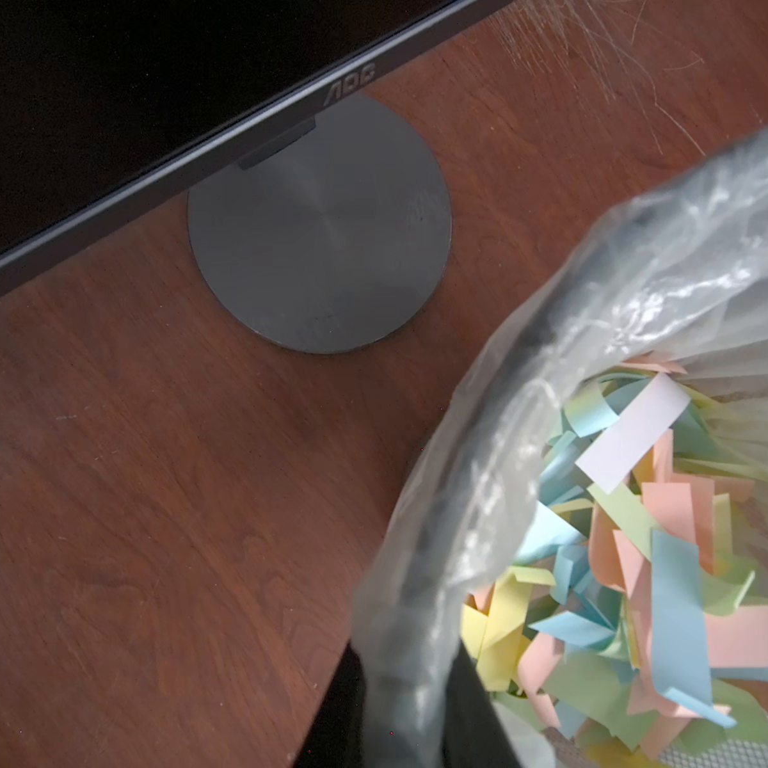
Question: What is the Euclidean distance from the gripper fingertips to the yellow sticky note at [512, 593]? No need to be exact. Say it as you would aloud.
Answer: one hundred sixteen millimetres

